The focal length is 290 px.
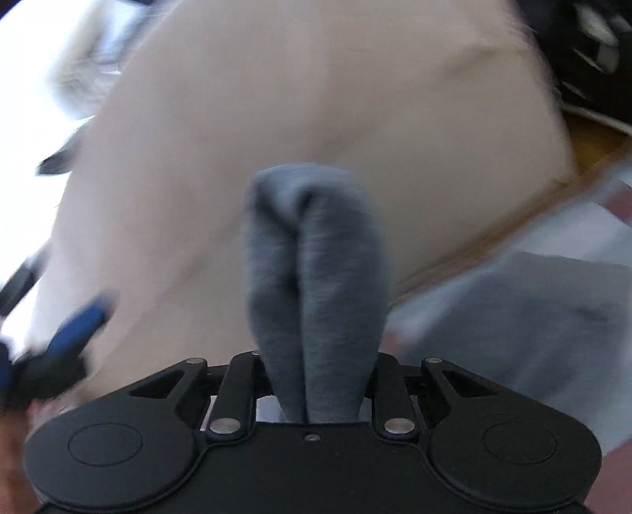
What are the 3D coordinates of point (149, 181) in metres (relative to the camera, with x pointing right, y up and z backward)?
(-0.221, 0.121, -0.346)

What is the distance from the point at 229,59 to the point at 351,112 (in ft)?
0.526

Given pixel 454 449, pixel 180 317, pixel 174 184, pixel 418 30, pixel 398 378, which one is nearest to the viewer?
pixel 454 449

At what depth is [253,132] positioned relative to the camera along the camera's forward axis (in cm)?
31.2

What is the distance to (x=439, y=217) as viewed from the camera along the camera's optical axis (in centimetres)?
36.6

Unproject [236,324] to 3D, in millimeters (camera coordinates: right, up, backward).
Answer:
(-123, -91, -470)

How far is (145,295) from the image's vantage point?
1.504 ft

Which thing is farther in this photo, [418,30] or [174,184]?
[174,184]

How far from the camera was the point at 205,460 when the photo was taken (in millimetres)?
43

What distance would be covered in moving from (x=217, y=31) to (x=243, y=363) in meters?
0.359

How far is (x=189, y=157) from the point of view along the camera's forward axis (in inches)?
12.88

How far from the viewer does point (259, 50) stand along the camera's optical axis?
26.0 centimetres

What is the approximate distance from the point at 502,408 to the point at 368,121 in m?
0.338

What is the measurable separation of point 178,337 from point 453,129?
22.51 inches

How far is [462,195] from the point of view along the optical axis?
35.1cm

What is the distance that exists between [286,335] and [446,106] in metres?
0.360

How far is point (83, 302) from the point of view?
1.653 feet

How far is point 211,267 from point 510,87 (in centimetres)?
50.4

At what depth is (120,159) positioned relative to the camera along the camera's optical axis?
1.109 ft

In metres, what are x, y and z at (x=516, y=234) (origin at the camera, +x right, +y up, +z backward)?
(0.311, 0.053, -0.359)

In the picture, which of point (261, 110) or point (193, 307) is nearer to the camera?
point (261, 110)

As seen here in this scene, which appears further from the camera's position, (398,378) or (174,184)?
(174,184)

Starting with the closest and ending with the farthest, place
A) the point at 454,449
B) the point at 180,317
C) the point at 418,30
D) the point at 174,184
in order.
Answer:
the point at 454,449, the point at 418,30, the point at 174,184, the point at 180,317
